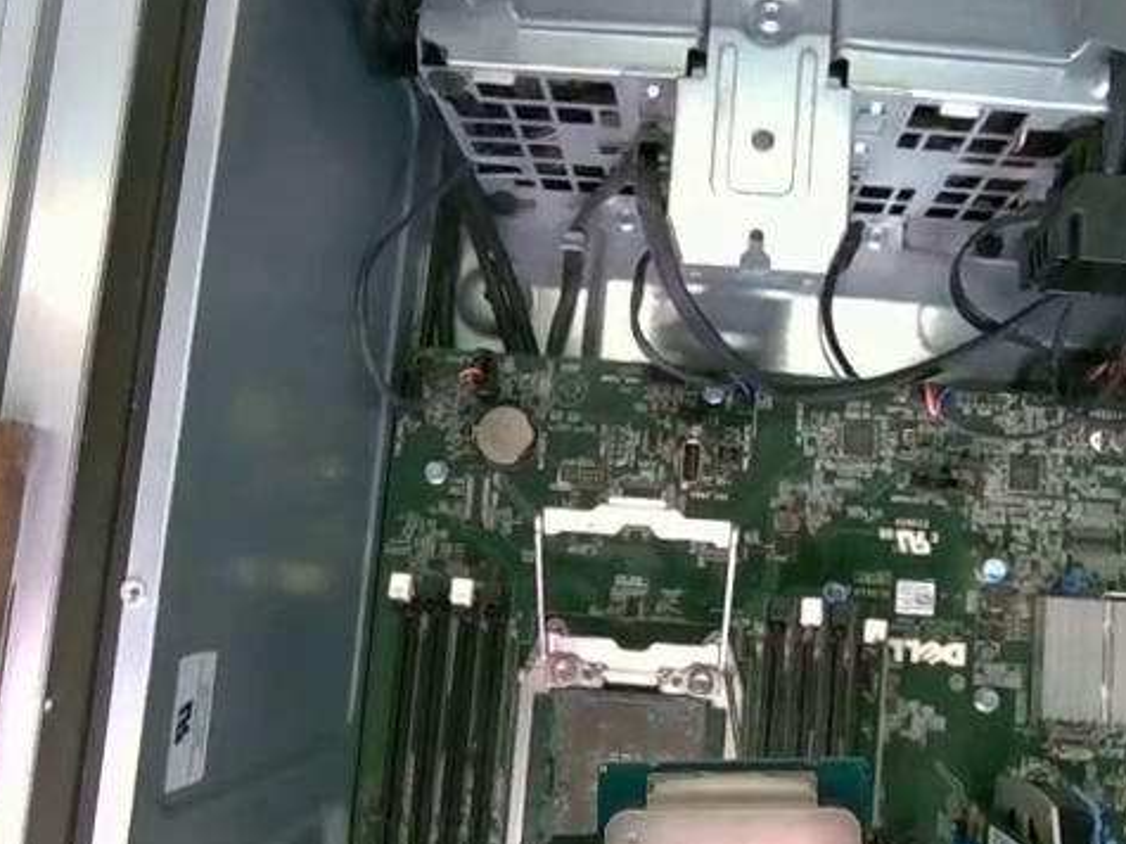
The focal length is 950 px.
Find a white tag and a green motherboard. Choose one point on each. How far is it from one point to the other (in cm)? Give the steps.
White tag: pixel (197, 669), depth ≈ 21.4 cm
Green motherboard: pixel (999, 617), depth ≈ 32.2 cm
Gap in the image plane ≈ 21.9 cm
Depth gap = 32.2 - 21.4 = 10.8 cm
Distance = sqrt(gap in the image plane^2 + depth gap^2) = sqrt(21.9^2 + 10.8^2) = 24.4 cm
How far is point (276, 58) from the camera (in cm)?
21.7
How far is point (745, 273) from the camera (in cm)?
25.6
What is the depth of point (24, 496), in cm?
34.8
